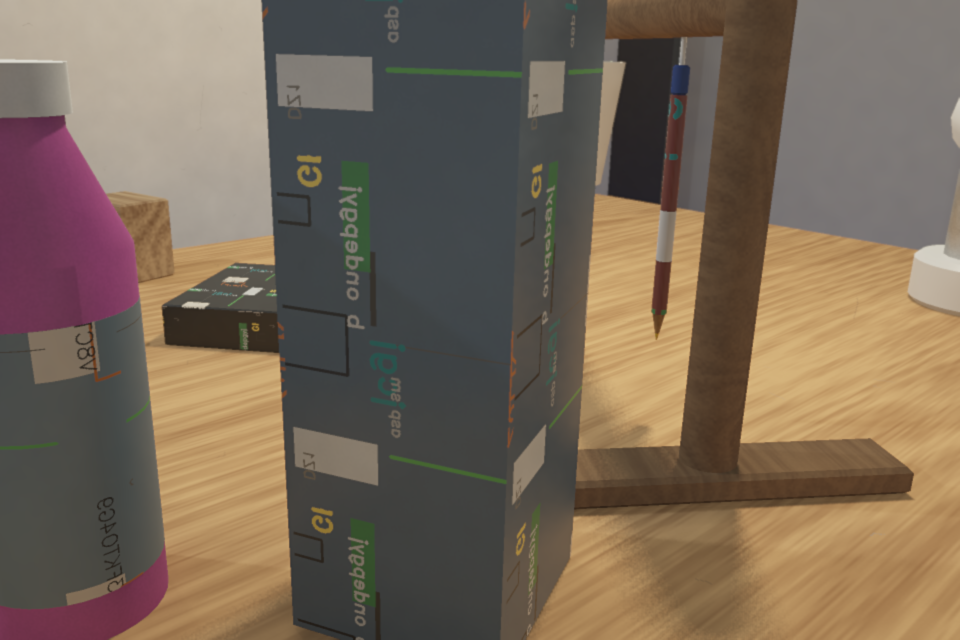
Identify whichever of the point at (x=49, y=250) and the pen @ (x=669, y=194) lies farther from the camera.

The pen @ (x=669, y=194)

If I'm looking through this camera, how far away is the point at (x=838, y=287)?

25.3 inches

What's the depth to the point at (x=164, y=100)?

33.7 inches

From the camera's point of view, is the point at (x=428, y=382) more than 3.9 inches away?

Yes

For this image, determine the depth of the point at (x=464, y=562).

8.8 inches

